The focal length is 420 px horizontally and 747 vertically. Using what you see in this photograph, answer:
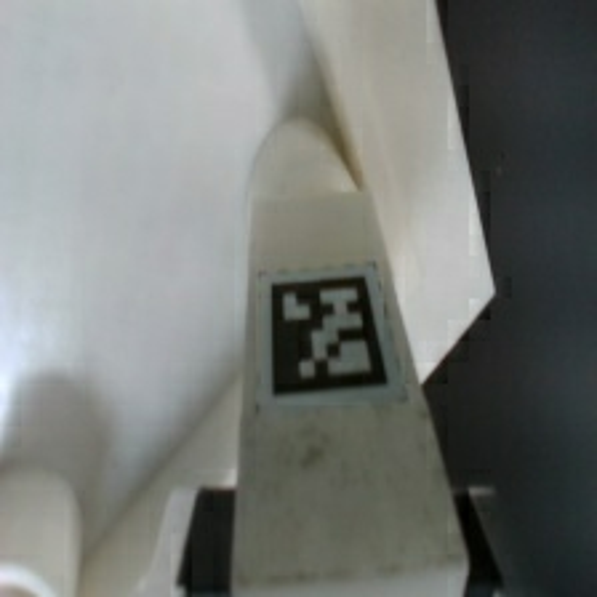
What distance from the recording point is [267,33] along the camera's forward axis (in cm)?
12.5

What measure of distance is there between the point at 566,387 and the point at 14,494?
0.753ft

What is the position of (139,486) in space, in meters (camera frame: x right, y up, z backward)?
(-0.060, -0.040, -0.155)

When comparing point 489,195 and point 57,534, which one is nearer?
point 57,534

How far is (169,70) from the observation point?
0.399 ft

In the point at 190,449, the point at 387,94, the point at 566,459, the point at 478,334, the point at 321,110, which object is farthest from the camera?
the point at 566,459

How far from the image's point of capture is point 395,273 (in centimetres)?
12.9

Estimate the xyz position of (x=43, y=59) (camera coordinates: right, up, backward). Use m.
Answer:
(-0.070, 0.036, -0.114)

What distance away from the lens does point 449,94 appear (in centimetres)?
11.5

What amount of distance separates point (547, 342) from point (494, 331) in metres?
0.030

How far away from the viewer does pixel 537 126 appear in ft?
0.520

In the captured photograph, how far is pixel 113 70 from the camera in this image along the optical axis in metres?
0.118

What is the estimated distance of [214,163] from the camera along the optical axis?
0.132 meters

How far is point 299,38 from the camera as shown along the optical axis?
0.418 ft

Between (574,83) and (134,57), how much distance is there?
15.4 cm

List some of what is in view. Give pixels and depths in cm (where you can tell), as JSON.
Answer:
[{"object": "panel", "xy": [134, 241], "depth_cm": 13.3}, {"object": "leg", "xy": [326, 347]}]

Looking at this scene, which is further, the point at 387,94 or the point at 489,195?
the point at 489,195

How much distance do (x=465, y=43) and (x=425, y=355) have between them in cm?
6.1
